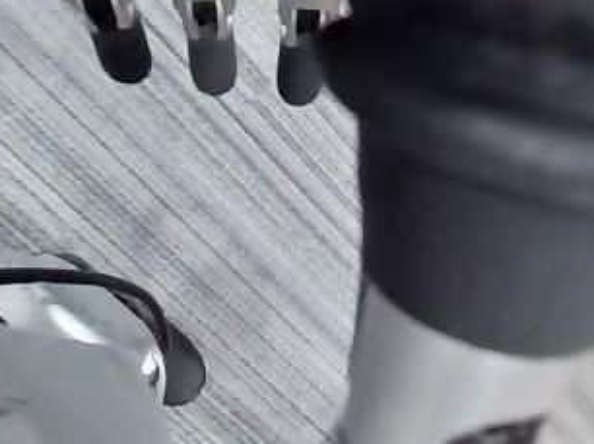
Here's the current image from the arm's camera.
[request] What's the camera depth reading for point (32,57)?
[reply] 0.501 m
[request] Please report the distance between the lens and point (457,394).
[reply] 0.063 m
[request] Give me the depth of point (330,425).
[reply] 0.654 m
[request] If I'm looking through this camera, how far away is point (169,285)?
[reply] 0.566 m
